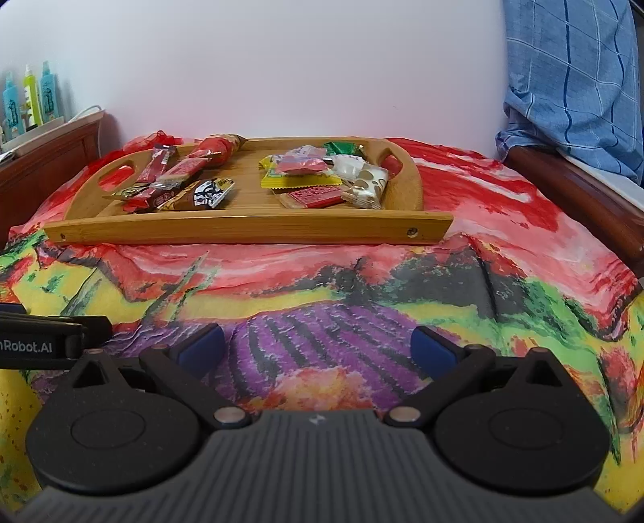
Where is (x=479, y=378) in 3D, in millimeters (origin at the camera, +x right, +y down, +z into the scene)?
(46, 35, 71)

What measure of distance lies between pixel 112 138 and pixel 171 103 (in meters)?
0.210

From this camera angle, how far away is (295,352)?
0.150 metres

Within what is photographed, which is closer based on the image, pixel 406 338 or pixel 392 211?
pixel 406 338

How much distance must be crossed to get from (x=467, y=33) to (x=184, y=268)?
672 mm

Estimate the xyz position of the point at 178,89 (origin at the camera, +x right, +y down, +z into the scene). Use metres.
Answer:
(-0.318, -0.377, 0.553)

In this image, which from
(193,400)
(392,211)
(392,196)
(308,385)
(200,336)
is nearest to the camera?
(193,400)

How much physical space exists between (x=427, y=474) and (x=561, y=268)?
10.47 inches

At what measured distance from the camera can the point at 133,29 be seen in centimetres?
45.1

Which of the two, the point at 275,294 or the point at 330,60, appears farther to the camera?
the point at 330,60

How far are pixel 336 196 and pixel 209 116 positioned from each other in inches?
19.58

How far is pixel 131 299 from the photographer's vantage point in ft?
0.576

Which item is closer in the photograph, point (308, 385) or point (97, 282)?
point (308, 385)

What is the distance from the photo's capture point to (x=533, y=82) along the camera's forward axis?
0.417 metres

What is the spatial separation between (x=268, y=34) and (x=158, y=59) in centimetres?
26.4

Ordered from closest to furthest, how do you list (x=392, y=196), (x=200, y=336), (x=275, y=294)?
1. (x=200, y=336)
2. (x=275, y=294)
3. (x=392, y=196)

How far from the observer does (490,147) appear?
582 mm

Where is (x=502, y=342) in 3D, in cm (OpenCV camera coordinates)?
(10.7, 5.1, 14.6)

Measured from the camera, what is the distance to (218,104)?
57.7cm

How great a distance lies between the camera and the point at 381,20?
0.455 metres

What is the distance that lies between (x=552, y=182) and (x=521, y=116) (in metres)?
0.187

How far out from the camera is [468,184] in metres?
0.353

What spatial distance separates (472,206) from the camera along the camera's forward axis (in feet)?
0.958
